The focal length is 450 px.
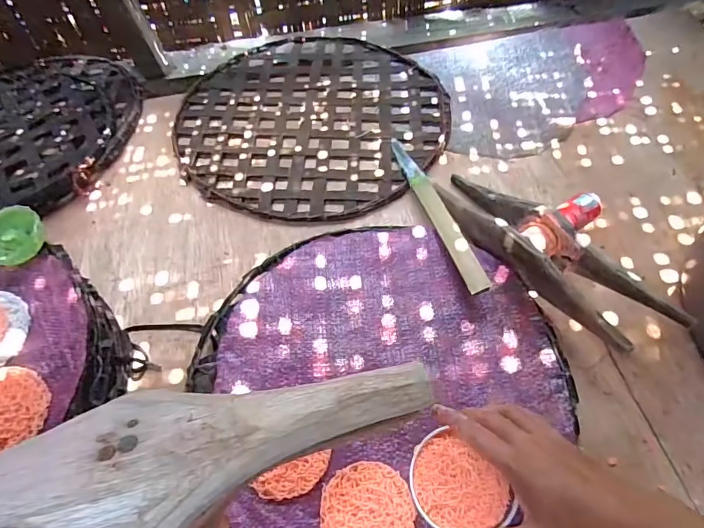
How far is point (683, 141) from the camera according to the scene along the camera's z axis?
608 millimetres

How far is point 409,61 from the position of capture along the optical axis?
28.16 inches

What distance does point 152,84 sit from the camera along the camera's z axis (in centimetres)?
76.3

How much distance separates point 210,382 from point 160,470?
0.26 meters

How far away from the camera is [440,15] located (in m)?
0.83

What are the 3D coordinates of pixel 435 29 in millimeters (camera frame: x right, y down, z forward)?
(151, -422, 817)

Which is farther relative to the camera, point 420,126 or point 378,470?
point 420,126

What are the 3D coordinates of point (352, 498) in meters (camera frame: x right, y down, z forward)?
(0.001, 0.192, 0.371)

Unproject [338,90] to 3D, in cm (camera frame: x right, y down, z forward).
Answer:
(-2.1, -26.3, 69.0)

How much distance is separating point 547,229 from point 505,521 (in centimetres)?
27.7

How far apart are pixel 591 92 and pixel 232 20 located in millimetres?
612

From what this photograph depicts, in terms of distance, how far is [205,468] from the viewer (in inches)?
7.46

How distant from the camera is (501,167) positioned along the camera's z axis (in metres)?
0.59

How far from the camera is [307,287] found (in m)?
0.49

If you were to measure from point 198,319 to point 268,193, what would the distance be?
183 mm

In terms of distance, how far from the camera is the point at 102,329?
0.44 m

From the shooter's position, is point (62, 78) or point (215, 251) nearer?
point (215, 251)

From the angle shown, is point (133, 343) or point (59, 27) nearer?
point (133, 343)

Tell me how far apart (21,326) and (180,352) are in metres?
0.14

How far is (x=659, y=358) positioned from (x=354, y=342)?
30.4 cm

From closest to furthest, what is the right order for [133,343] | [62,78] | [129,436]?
1. [129,436]
2. [133,343]
3. [62,78]

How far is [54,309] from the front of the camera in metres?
0.42

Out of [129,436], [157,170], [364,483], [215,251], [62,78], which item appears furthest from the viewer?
[62,78]
